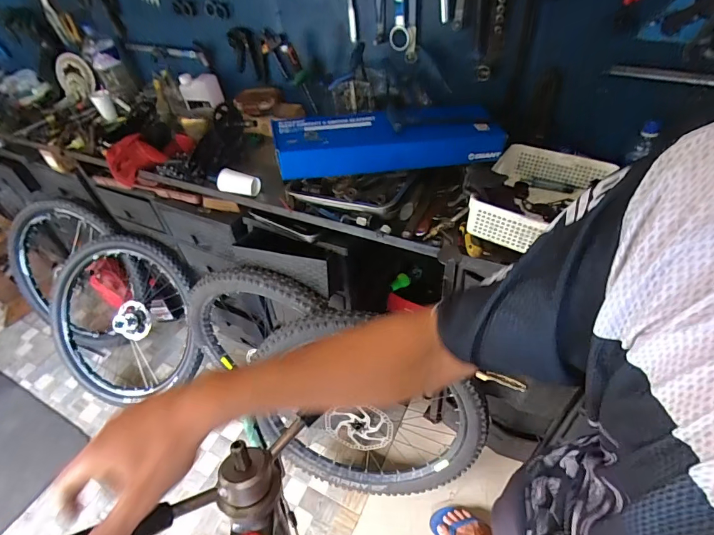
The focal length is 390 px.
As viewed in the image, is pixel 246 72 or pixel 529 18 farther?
pixel 246 72

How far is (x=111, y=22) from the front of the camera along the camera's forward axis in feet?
4.229

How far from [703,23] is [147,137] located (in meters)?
1.564

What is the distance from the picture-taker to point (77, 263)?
4.930 ft

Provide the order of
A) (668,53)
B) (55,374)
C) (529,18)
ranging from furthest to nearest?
(55,374) → (529,18) → (668,53)

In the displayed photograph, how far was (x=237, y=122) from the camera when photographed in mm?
1162

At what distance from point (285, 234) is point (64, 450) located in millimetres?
1240

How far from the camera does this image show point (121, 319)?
1516 mm

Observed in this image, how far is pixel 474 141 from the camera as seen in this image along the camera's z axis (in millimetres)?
880

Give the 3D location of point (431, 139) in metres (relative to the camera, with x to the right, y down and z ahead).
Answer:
(0.167, -0.287, 0.868)

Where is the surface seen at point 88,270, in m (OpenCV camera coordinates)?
(-1.188, 0.015, 1.719)

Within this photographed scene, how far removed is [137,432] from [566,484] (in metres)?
0.473

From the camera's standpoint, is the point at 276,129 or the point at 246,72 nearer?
the point at 276,129

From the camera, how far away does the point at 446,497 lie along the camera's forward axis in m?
1.238

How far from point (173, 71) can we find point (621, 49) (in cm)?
132.6

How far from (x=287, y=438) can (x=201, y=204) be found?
1009 millimetres

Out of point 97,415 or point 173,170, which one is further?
point 97,415

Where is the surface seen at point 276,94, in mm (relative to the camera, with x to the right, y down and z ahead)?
(-264, -565, 1265)

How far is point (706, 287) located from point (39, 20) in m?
2.144

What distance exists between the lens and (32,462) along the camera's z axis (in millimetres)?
1419

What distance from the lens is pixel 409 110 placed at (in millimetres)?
938

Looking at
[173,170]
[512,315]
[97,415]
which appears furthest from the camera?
[97,415]

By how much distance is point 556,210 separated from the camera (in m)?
0.877
